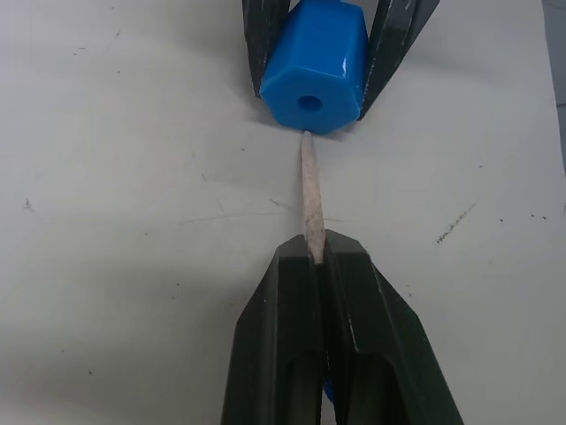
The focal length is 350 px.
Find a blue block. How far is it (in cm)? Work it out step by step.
Pixel: (311, 88)
Edges: (269, 61), (364, 70)
Size in pixels = √((364 − 269)² + (70 − 61)²) = 95 px
True size ≈ 2.7 cm
Depth = focal length × true size ÷ size in pixels = 350 × 2.7 ÷ 95 = 9.9 cm
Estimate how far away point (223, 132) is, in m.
0.113
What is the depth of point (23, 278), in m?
0.090
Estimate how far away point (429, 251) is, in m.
0.105
